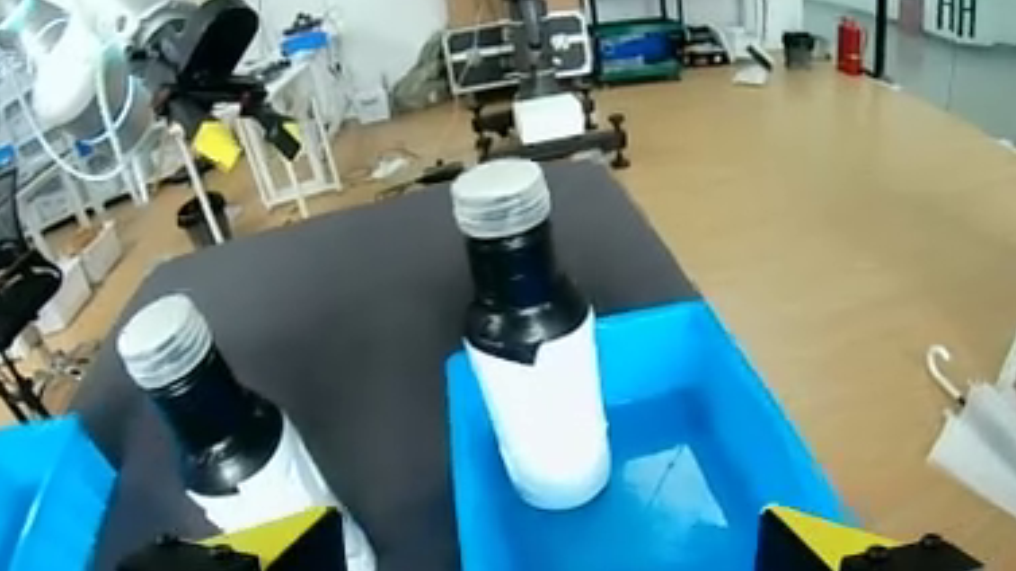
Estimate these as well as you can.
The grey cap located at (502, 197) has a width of 3.9cm.
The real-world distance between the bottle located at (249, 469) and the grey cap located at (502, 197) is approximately 16.1cm.
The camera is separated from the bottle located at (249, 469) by 21.4cm.
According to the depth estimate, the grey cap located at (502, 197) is 22.5cm from the camera.
